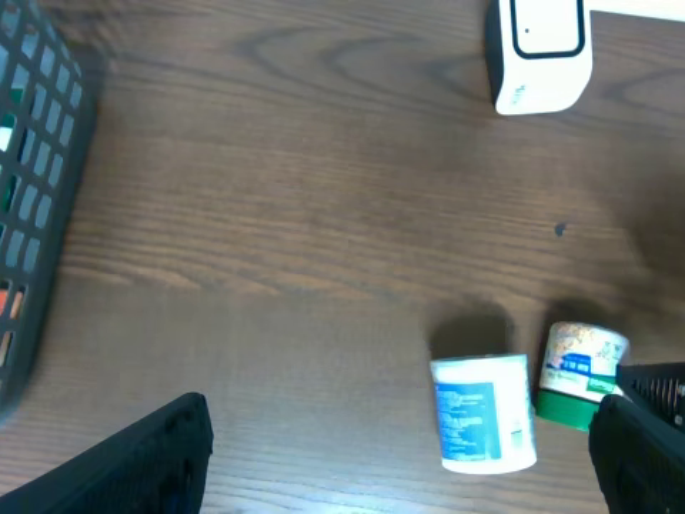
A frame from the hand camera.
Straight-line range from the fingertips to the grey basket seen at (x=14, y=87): 39.9 centimetres.
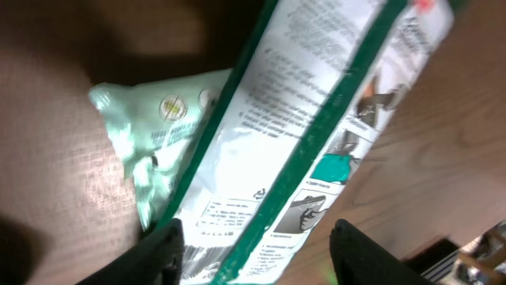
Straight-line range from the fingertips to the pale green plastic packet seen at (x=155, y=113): 7.2 centimetres.
